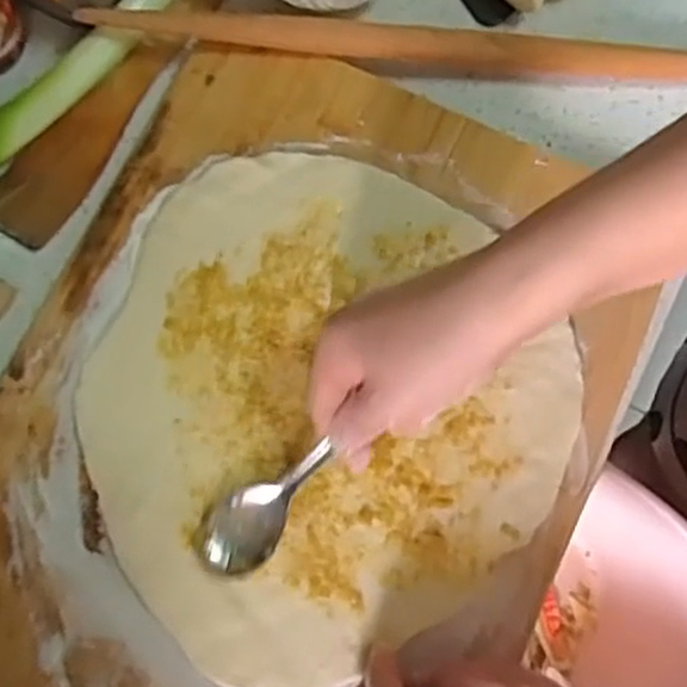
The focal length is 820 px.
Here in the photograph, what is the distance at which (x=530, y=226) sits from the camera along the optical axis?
12.59 inches

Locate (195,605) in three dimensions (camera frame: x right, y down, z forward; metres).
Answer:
(-0.074, 0.129, 0.412)

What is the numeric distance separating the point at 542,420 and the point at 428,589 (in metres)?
0.106

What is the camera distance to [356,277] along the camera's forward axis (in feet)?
1.469

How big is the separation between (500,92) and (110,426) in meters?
0.303

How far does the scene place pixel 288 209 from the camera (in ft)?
1.492

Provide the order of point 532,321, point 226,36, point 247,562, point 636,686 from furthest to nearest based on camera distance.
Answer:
point 636,686 > point 226,36 > point 247,562 > point 532,321

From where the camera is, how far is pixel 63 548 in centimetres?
41.7

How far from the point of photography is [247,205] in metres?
0.454

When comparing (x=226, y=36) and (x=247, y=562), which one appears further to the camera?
(x=226, y=36)

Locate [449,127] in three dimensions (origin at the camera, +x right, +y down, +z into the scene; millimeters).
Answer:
(62, -127, 477)

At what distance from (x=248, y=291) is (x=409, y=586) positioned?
0.175 metres

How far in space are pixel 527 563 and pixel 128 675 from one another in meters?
0.206

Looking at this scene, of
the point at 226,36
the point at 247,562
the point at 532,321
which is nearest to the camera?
the point at 532,321

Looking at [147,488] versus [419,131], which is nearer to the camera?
[147,488]

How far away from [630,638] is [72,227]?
1.618 feet

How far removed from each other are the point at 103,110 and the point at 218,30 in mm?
85

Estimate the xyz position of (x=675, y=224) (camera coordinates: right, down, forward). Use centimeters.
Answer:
(12.2, -4.4, 30.1)

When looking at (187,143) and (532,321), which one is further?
(187,143)

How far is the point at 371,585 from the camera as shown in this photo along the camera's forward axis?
420 millimetres

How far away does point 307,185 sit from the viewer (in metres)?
0.459

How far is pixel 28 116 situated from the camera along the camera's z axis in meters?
0.482

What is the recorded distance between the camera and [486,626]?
421mm
